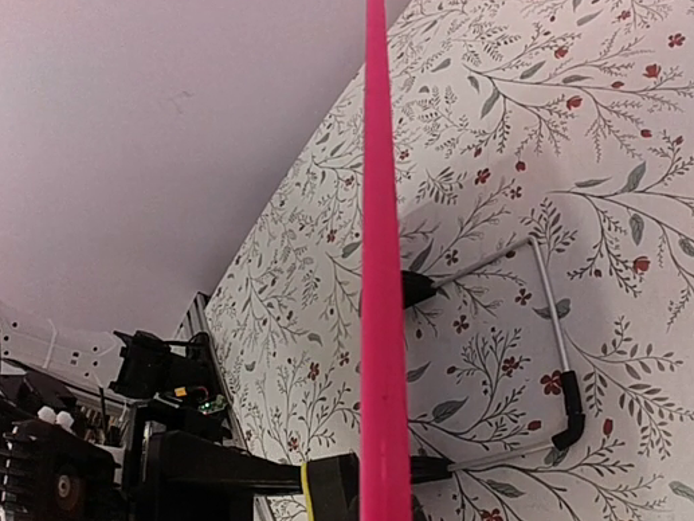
**Measure how far the point at (x=321, y=118) and the point at (x=8, y=83) are from each other. (Unit: metres) Return JSON.**
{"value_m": 0.529}

**Not the pixel distance, the real one: how far is the point at (x=418, y=333) from the point at (x=547, y=122) in metres? Return JSON.**
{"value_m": 0.211}

**The point at (x=420, y=359) is how far from the point at (x=133, y=12) in metres? Return JSON.**
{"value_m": 0.634}

